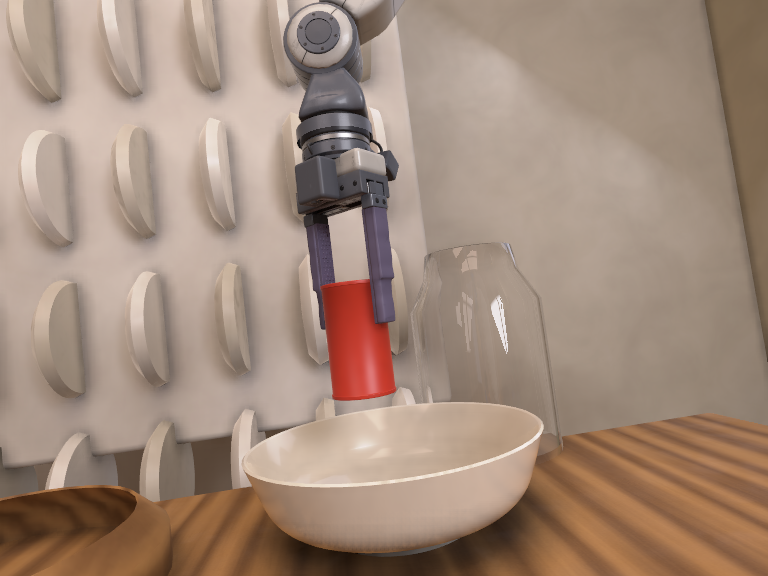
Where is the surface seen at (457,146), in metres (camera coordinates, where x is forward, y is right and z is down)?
(2.206, 0.335, -0.645)

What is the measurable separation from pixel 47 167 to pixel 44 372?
1.618 feet

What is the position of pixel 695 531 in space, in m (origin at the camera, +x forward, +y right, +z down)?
(0.346, 0.222, 0.174)

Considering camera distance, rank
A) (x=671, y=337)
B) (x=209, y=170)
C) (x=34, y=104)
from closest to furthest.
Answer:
(x=209, y=170) < (x=34, y=104) < (x=671, y=337)

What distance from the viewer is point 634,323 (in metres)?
2.234

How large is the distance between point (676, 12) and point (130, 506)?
2.996 metres

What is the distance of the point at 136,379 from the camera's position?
125.1cm

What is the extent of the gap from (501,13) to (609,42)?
0.546 metres

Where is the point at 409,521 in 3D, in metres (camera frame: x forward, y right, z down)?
(0.313, 0.016, 0.151)

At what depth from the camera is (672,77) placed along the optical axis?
92.73 inches

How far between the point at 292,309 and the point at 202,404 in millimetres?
337

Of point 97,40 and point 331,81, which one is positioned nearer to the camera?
point 331,81

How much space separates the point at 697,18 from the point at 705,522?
285.6 centimetres

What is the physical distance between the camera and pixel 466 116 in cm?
222.2

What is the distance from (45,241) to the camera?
49.32 inches

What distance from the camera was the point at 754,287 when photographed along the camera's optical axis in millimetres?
2316

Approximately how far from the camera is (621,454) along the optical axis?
1.728 ft

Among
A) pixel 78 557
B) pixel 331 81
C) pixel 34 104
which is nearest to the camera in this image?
pixel 78 557

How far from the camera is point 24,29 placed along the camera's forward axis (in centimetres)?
115.2

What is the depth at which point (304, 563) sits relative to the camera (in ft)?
1.215

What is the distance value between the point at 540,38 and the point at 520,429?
2.345 meters

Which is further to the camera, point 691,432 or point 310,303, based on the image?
point 310,303

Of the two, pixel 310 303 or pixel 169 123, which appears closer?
pixel 310 303
